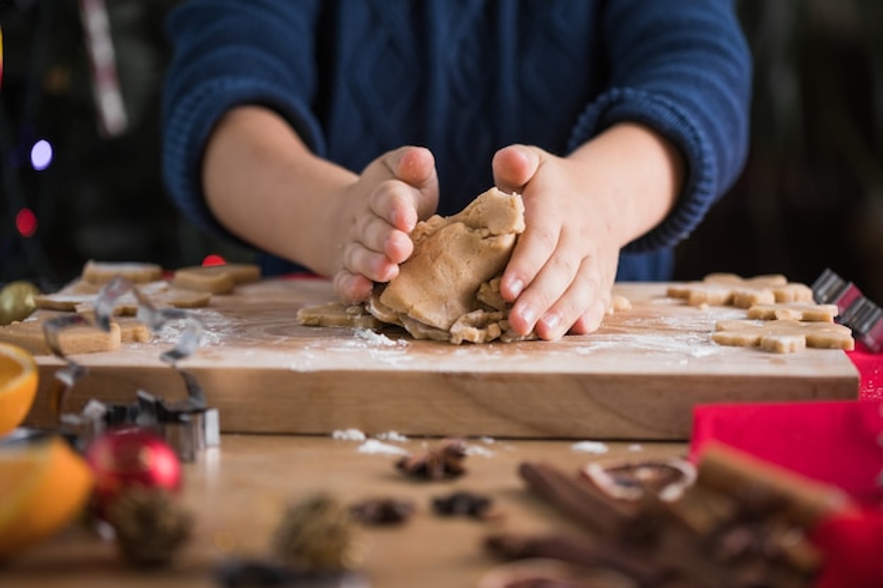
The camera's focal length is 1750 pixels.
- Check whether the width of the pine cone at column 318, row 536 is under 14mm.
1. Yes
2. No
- 2. No
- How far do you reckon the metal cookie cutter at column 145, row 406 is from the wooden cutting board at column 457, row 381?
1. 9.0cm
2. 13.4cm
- 2. 13.4cm
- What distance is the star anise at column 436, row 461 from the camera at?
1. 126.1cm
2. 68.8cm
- 2. 68.8cm
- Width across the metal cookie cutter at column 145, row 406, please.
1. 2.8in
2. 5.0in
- 1. 2.8in
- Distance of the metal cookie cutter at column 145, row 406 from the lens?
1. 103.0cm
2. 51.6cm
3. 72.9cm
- 3. 72.9cm
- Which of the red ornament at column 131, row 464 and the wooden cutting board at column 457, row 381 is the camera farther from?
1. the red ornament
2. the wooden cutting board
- 2. the wooden cutting board
